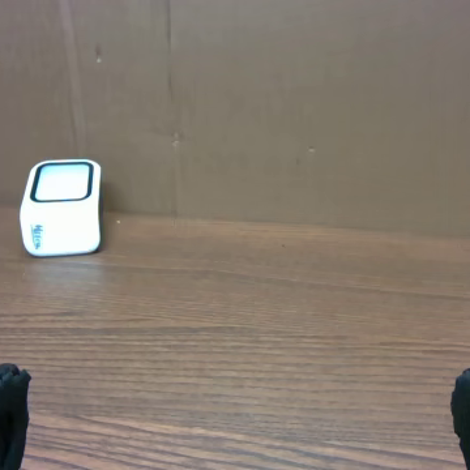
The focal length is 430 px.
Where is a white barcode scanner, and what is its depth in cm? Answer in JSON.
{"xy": [62, 197], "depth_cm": 51.9}
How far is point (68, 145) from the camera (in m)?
0.625
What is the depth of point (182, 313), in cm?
42.6
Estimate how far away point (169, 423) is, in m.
0.306
